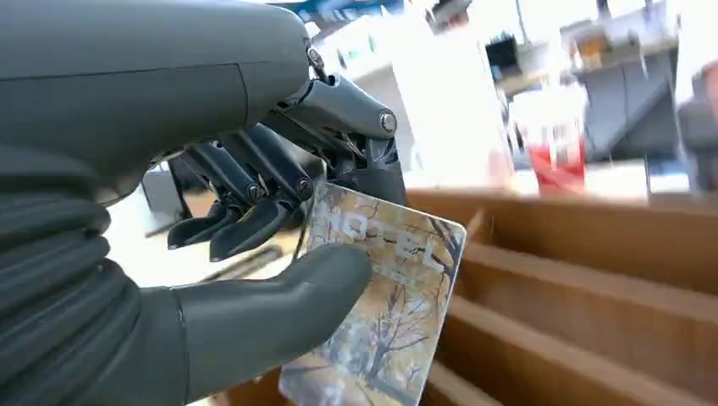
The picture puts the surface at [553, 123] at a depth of 45.0 centimetres.
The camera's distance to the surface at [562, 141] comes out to 45.8 centimetres.
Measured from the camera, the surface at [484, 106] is 55.1 centimetres away.
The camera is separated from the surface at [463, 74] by 52.7 centimetres.
